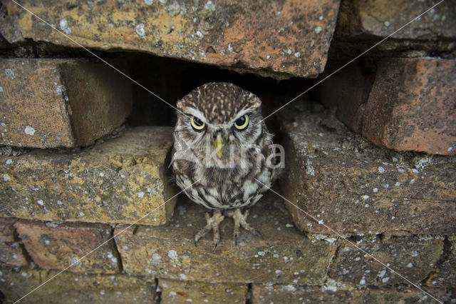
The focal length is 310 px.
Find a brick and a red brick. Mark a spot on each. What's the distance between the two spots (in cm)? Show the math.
Brick: at (226, 257), depth: about 30.8 cm
Red brick: at (70, 246), depth: about 31.9 cm
Gap across the image: about 16.1 cm
Depth gap = 31.9 - 30.8 = 1.1 cm
Distance = sqrt(gap across the image^2 + depth gap^2) = sqrt(16.1^2 + 1.1^2) = 16.1 cm
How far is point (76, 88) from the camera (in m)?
0.26
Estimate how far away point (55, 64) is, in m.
0.25
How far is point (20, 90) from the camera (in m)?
0.25
